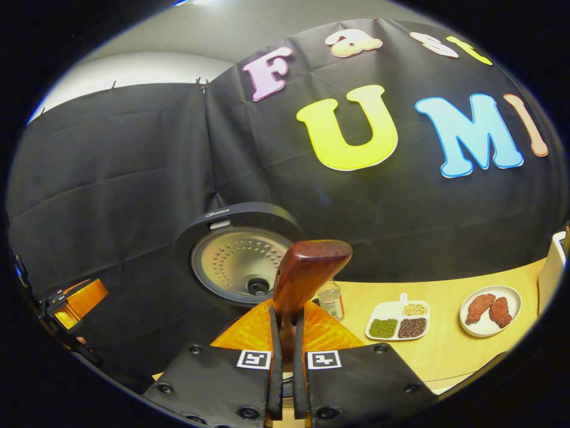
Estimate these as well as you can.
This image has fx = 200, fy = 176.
Can you tell if the surface at (136, 217) is more than 40 centimetres away from the camera?
Yes.
Does the surface at (200, 147) lie farther from the camera than the surface at (338, 345)?
Yes.
Please give distance of the surface at (200, 147) from the surface at (338, 345).
128.6 centimetres.
Need to know the nearer one: the surface at (141, 161) or the surface at (392, 167).
The surface at (392, 167).
